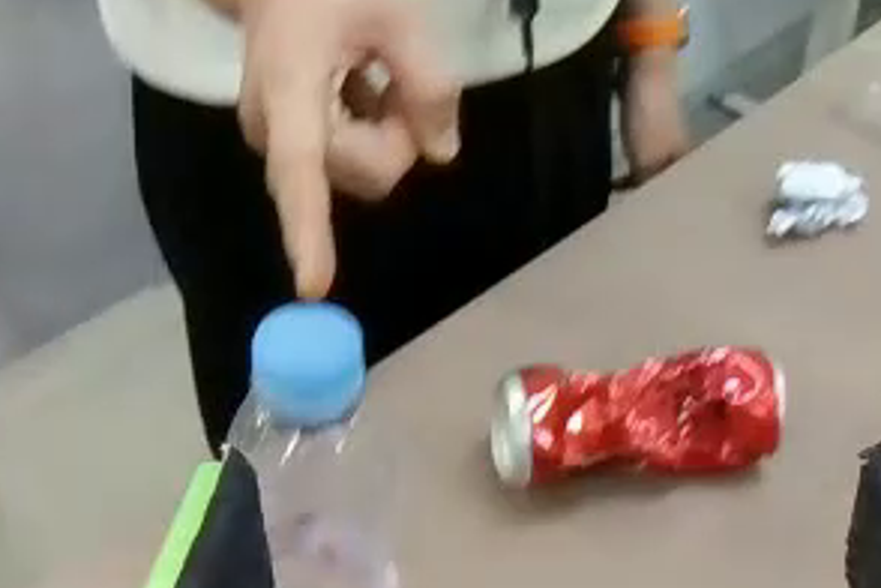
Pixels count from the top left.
Operator: Could you tell me how long the crushed red can is in the real world? Round it.
Robot: Roughly 13 cm.
Operator: Is the crushed red can small enough across to fit a 2 cm opening?
Robot: No.
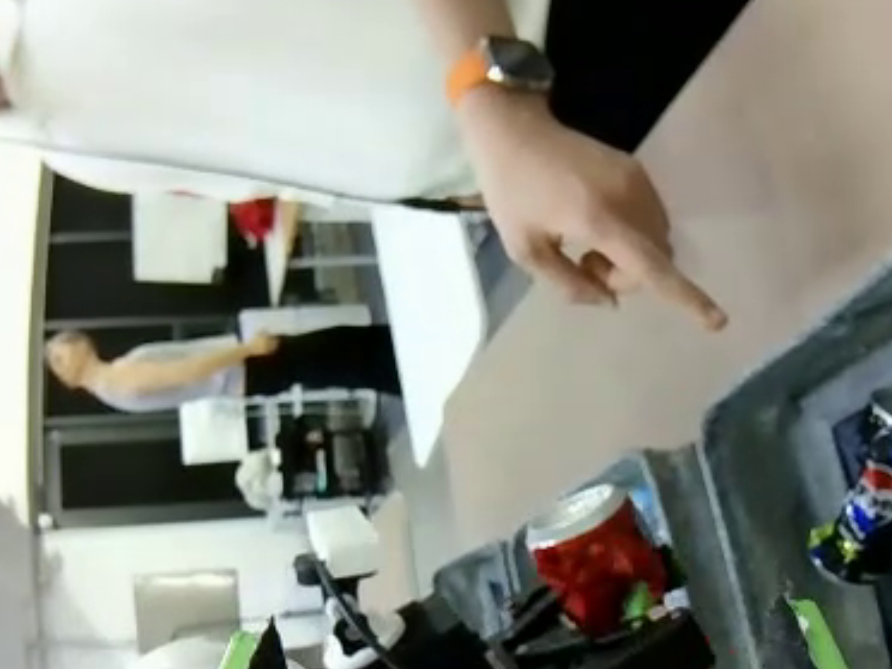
Operator: Is the can at 593,552 small enough across to fit a 4 cm opening?
Robot: No.
